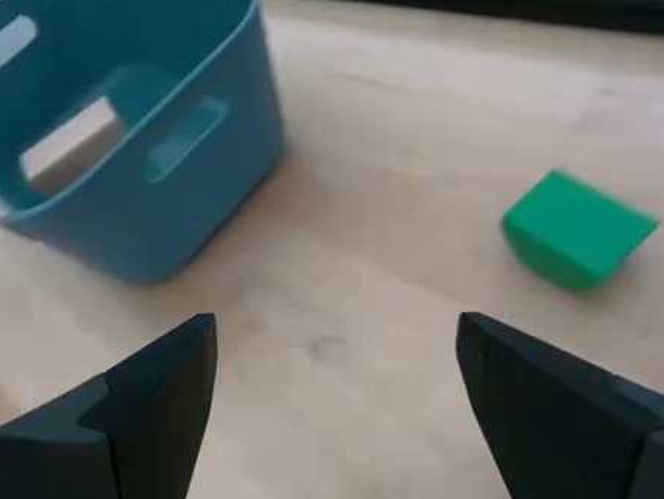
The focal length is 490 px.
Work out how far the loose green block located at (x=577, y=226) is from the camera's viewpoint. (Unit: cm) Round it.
Relative to the camera, the loose green block located at (x=577, y=226) sits at a depth of 17 centimetres.
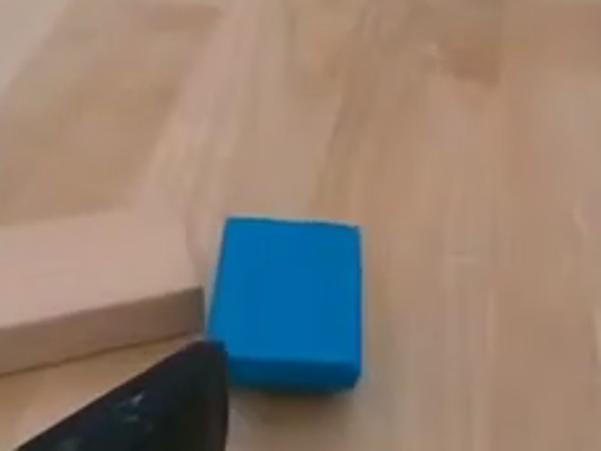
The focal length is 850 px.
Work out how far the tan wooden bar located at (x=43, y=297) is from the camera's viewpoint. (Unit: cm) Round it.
Relative to the camera, the tan wooden bar located at (x=43, y=297) sits at a depth of 17 centimetres.
